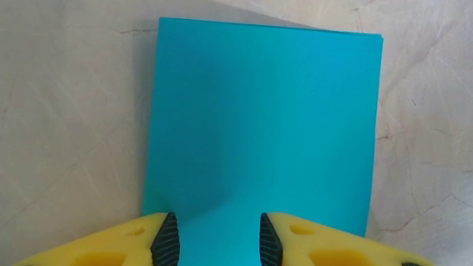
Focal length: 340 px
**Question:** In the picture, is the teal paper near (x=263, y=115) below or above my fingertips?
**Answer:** Above.

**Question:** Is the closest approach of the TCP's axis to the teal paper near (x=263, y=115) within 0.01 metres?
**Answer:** No.

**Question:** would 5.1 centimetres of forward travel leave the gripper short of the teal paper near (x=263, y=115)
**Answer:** No.

